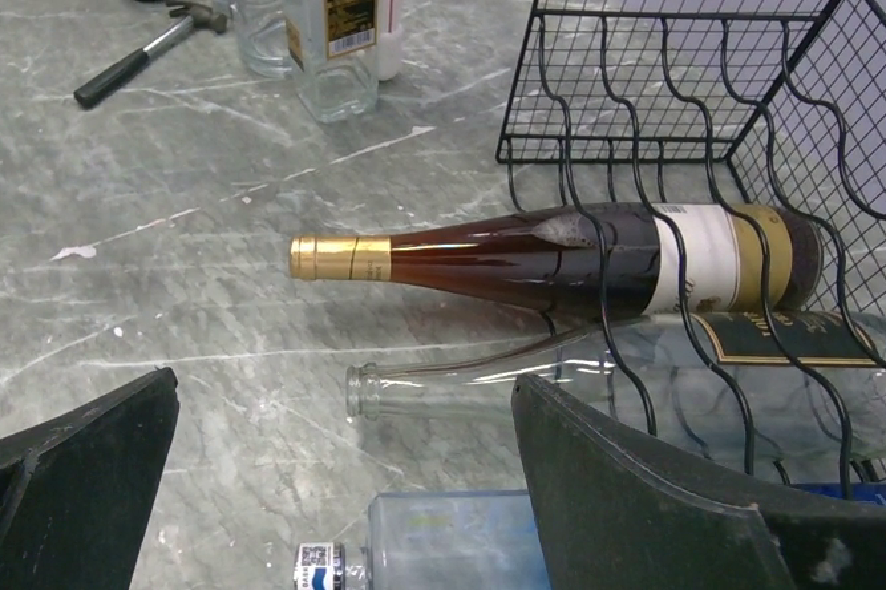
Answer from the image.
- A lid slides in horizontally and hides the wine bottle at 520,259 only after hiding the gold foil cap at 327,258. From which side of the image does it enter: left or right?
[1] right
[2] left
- [2]
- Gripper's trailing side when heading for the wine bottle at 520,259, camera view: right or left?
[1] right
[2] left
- [2]
